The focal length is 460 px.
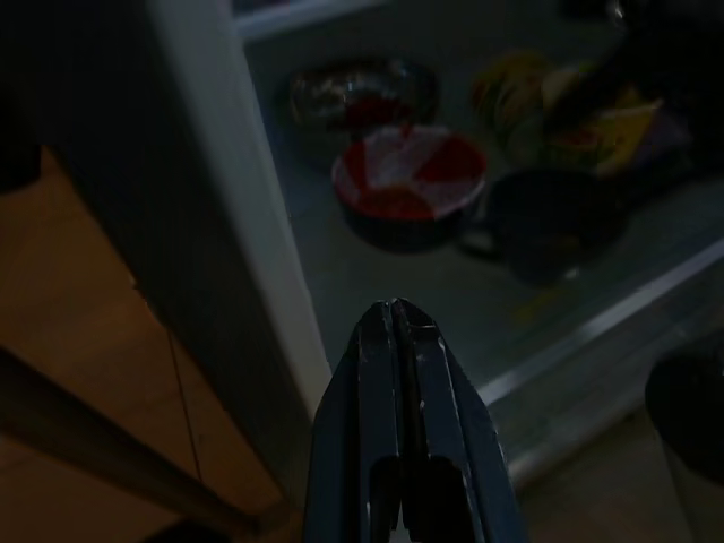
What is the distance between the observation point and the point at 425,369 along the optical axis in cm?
7.8

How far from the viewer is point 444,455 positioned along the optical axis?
0.066 meters

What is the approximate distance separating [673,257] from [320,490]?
1.428 ft

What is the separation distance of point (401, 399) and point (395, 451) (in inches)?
0.43

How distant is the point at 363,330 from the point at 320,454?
0.028 m

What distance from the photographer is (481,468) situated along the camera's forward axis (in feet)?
0.219

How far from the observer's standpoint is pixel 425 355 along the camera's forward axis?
0.264ft

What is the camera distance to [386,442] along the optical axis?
6.9 centimetres

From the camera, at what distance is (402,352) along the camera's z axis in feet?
0.281

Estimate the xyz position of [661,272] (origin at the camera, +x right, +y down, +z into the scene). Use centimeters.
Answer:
(25.4, 0.2, 39.2)

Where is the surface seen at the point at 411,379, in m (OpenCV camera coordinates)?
(0.008, 0.019, 0.078)

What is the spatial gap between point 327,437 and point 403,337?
25mm

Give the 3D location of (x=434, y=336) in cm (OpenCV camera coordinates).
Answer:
(1.3, 1.2, 8.5)

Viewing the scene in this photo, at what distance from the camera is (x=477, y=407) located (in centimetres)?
7.3

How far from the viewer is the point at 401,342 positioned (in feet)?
0.287

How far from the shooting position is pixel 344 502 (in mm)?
64
